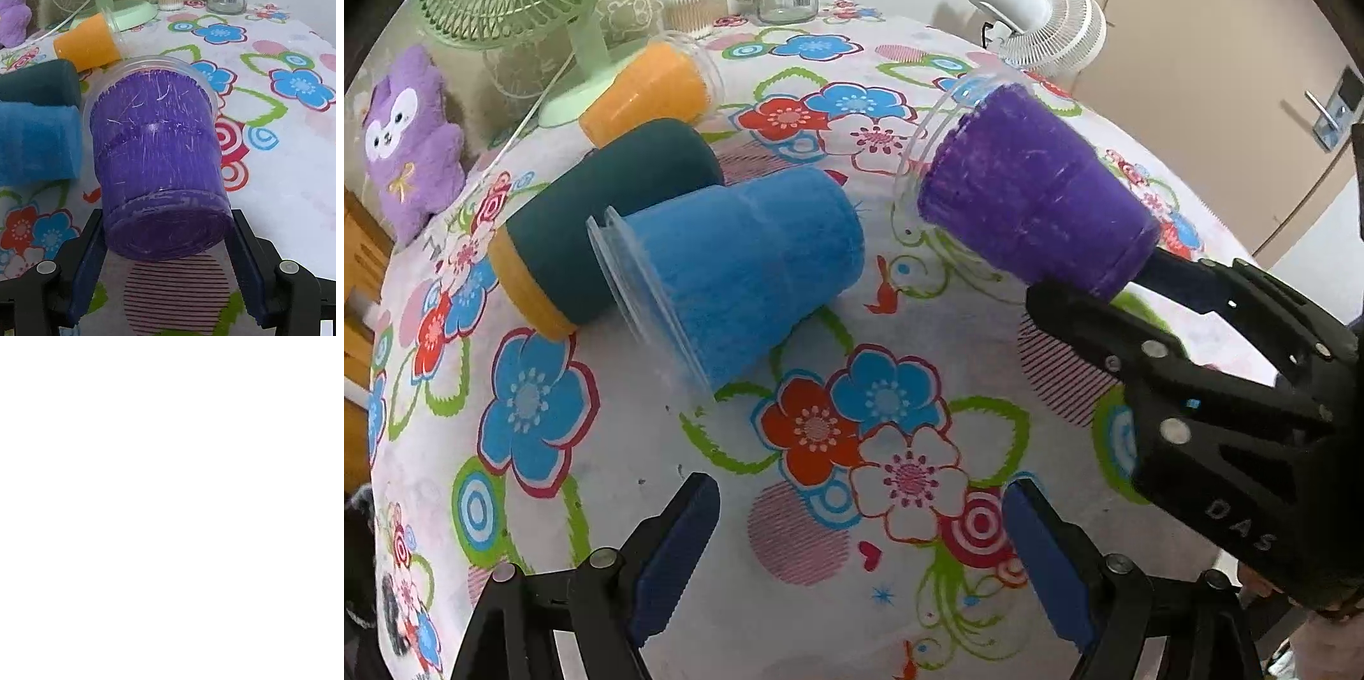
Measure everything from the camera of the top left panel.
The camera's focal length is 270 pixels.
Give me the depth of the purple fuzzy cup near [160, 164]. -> Somewhere near 0.096 m.
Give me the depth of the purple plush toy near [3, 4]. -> Somewhere near 0.388 m.
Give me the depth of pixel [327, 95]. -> Somewhere near 0.240 m.
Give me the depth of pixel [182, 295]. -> Somewhere near 0.134 m.
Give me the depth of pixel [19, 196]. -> Somewhere near 0.189 m.
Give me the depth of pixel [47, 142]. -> Somewhere near 0.159 m.
